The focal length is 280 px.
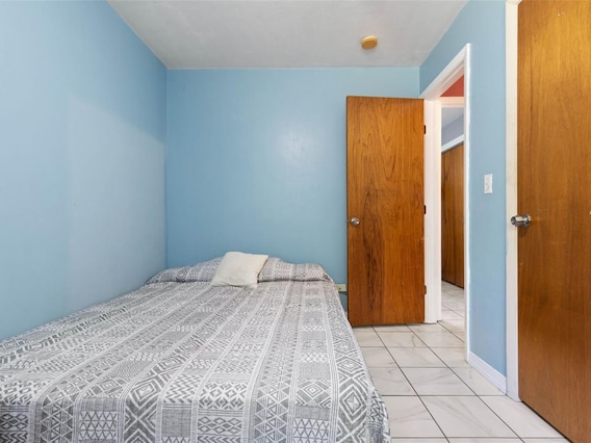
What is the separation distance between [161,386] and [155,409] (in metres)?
0.06

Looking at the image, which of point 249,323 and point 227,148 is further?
point 227,148

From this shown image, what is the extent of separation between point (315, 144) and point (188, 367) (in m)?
2.23

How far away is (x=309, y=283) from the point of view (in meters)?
2.20

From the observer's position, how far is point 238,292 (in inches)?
78.6

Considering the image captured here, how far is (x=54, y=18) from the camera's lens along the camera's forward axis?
4.88 feet

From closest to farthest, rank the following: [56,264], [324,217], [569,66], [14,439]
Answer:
1. [14,439]
2. [569,66]
3. [56,264]
4. [324,217]

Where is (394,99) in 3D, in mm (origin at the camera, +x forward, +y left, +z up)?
(2476, -888, 1089)

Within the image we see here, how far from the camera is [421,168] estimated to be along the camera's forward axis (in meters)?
2.49

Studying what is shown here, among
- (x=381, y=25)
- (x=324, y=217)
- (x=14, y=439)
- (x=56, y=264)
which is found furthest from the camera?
(x=324, y=217)

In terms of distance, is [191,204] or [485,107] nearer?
[485,107]

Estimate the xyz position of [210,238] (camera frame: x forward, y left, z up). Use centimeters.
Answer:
(274, 82, -17)

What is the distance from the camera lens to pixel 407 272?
249cm

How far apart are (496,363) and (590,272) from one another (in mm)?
811

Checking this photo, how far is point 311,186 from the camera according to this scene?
8.90ft

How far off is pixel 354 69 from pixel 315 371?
2697 mm

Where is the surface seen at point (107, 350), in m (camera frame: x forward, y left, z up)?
(1.07, 0.70, -0.49)

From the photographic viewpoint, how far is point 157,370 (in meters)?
0.91

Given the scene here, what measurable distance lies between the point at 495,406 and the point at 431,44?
8.40 feet

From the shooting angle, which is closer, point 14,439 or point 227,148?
point 14,439

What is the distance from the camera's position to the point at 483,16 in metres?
1.64

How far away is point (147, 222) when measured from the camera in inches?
94.3

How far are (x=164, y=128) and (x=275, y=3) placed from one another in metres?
1.51
